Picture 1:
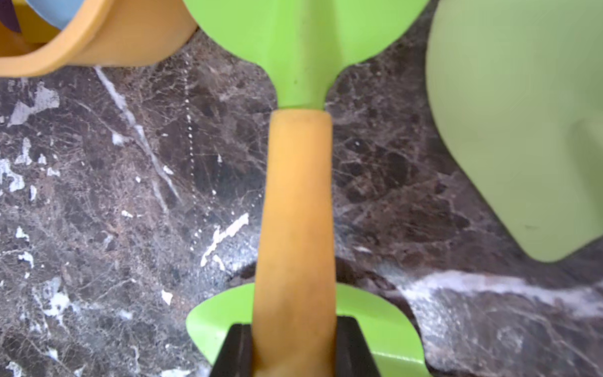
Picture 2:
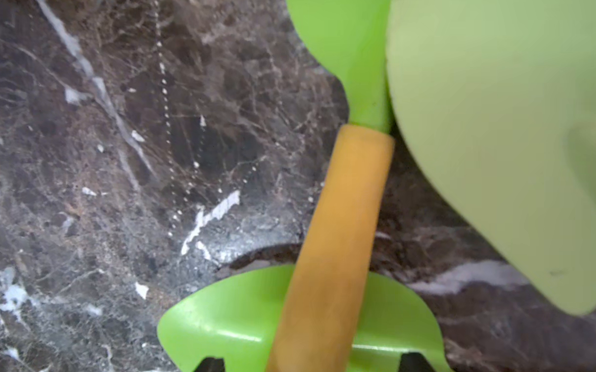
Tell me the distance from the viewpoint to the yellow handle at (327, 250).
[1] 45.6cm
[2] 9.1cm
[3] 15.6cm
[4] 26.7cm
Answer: 2
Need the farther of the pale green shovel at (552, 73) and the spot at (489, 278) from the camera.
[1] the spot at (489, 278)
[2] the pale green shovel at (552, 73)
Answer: 1
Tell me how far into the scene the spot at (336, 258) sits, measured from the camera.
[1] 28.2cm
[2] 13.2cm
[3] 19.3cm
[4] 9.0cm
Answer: 4
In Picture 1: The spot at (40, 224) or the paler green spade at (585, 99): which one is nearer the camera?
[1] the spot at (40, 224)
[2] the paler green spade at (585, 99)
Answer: 2
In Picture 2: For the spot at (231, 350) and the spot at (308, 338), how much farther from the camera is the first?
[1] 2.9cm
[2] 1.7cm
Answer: 1
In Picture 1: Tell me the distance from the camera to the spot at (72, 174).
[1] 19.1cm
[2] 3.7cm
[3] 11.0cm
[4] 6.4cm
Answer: 1
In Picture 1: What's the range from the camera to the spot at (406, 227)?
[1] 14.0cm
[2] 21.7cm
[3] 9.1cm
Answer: 1
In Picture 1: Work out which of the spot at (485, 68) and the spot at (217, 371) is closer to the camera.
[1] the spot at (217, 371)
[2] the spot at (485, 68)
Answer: 1
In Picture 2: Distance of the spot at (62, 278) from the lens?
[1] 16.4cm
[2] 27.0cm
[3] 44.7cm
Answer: 1
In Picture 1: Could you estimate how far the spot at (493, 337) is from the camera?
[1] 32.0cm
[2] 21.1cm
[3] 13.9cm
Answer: 3
